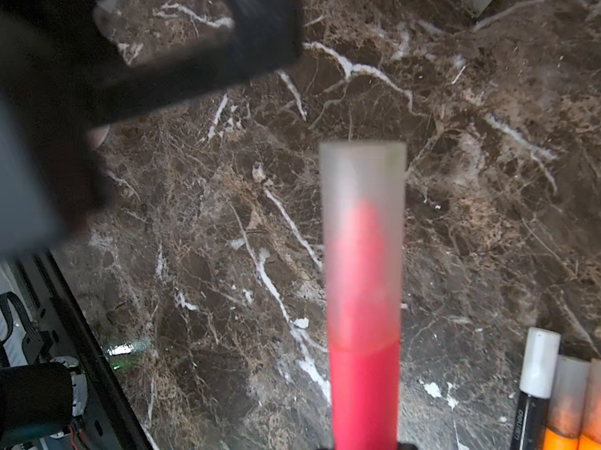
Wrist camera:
What's the depth to the red pen at pixel <362, 386> in cm? Number only. 6.9
Work out how far the point at <576, 148> is from the camera's viewpoint. Report lengths in cm. Number only. 18.3
Need to know the nearer one: the point at <461, 379> or the point at <315, 376>. point at <461, 379>
Depth to the point at <370, 428>, please. Report lengths in cm. Number only. 7.1
I want to know how far the point at <187, 136> is from the camera. Report lengths in cm. Number only. 36.7
Give me the depth of the point at <518, 9>. Report lengths in cm. Number only. 21.4
Could you check if the point at <535, 260> is closer to the camera than 40 centimetres? True or false? true
